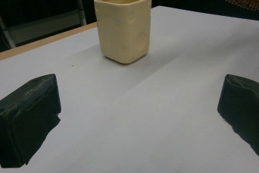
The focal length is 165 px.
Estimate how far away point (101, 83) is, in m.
0.277
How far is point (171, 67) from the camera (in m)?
0.312
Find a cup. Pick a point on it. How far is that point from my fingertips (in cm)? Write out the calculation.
Where the fingertips would meet: at (135, 79), depth ≈ 10.8 cm
Cup: at (123, 27), depth ≈ 27.0 cm
Ahead = object depth - fingertip depth = 27.0 - 10.8 = 16.2 cm
Right of the fingertips ≈ -1.2 cm
Down from the fingertips ≈ -9.2 cm
Straight-line distance = √(ahead² + right² + down²) = √(16.2² + (-1.2)² + (-9.2)²) = 18.7 cm
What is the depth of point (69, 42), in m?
0.425
